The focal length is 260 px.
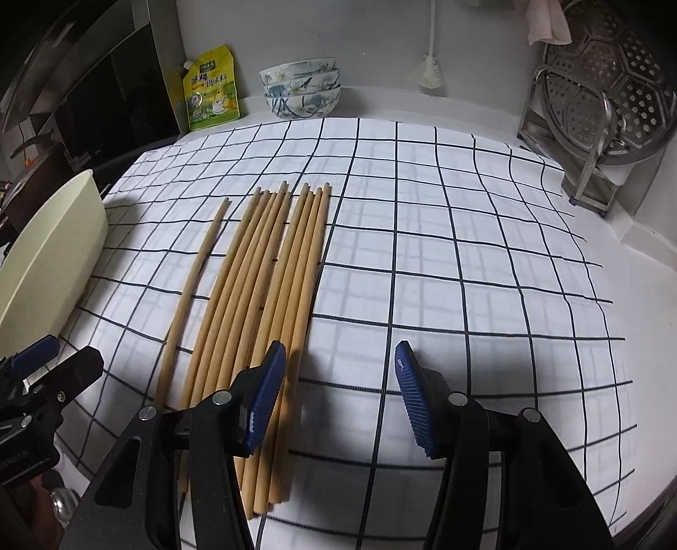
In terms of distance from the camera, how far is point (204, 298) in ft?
0.533

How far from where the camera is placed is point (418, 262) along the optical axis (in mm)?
172

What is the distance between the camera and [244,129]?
0.309 meters

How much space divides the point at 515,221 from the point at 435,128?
14.8 centimetres

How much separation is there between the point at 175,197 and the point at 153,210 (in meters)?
0.031

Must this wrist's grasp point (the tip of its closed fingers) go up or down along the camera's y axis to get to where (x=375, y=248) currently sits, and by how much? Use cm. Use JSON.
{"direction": "up", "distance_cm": 6.5}

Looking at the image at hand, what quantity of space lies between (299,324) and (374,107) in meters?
0.424

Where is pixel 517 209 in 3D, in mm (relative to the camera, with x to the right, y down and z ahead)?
(175, -79, 204)

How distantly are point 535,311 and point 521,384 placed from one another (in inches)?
2.20

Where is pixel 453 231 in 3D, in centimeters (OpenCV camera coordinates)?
(9.0, -4.5, 18.8)

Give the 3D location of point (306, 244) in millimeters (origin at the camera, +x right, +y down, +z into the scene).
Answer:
(-24, -31, 181)

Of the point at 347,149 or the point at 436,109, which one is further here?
the point at 436,109

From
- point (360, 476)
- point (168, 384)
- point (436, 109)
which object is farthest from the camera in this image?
point (436, 109)

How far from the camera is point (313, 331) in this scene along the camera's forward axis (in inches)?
5.75

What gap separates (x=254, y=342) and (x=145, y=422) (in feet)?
0.284

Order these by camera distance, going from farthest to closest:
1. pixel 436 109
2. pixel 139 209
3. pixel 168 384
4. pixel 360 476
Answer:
1. pixel 436 109
2. pixel 139 209
3. pixel 168 384
4. pixel 360 476

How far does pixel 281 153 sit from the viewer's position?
27.6cm

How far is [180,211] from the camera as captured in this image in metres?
0.227

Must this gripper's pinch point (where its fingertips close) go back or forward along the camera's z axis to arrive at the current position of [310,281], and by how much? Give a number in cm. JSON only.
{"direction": "forward", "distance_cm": 3.4}

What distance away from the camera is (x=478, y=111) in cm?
33.8

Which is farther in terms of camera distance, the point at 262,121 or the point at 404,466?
the point at 262,121

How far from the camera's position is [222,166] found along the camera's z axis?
0.271m

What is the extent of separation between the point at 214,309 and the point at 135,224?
0.637 ft

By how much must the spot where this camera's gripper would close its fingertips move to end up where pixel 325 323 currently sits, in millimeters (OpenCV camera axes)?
(-9, -17, 19)

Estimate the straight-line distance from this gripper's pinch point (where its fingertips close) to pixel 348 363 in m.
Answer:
0.007

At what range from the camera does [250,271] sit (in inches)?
6.65

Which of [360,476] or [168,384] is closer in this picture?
[360,476]
